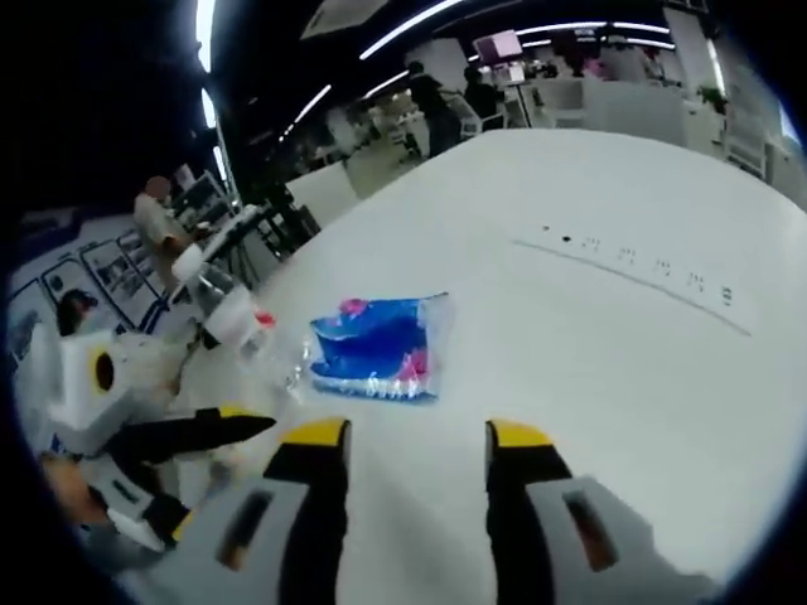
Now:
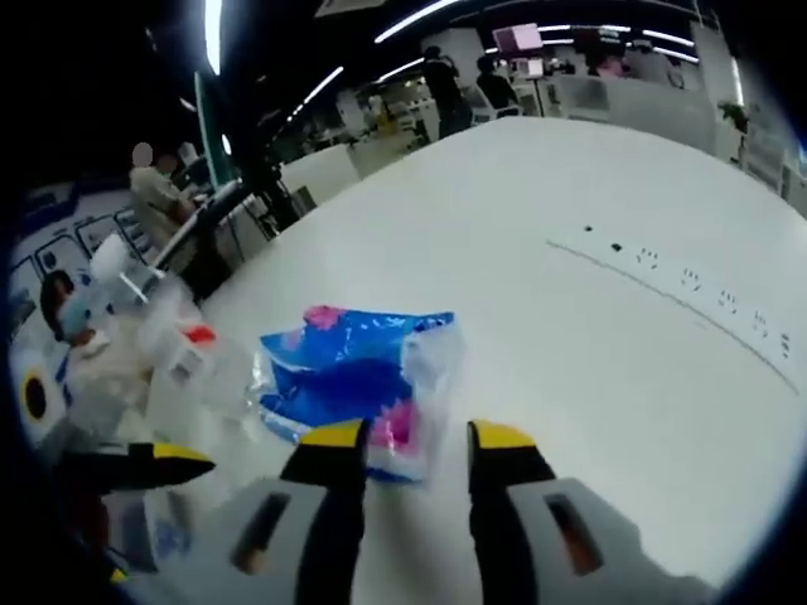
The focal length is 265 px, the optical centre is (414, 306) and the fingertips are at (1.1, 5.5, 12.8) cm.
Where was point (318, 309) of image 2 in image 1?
[350, 301]
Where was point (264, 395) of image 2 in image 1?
[313, 363]
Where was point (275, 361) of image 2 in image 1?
[323, 336]
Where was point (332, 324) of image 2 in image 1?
[362, 310]
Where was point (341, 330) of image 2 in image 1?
[369, 312]
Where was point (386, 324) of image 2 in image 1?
[402, 305]
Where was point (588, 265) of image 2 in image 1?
[561, 258]
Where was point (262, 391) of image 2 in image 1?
[312, 360]
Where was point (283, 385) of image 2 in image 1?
[328, 355]
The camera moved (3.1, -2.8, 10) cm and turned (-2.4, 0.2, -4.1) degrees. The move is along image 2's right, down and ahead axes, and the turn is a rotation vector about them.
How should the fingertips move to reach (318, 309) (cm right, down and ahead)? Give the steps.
In image 1: (350, 301)
Lens distortion: too large to triangulate
Depth by eye ≈ 21.3 cm
Right of the camera ≈ -8.1 cm
Down from the camera ≈ 0.2 cm
From the fingertips = (right, down, depth) − fingertips = (-8.1, 0.2, 21.3) − (1.1, 5.5, 12.8) = (-9.2, -5.3, 8.5) cm
If I closed now, would that point be between the fingertips? no
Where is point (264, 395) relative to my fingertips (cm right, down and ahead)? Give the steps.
In image 1: (313, 363)
Lens distortion: too large to triangulate
Depth by eye ≈ 16.5 cm
Right of the camera ≈ -11.2 cm
Down from the camera ≈ 6.6 cm
From the fingertips = (right, down, depth) − fingertips = (-11.2, 6.6, 16.5) − (1.1, 5.5, 12.8) = (-12.3, 1.1, 3.7) cm
If I closed now, would that point be between the fingertips? no
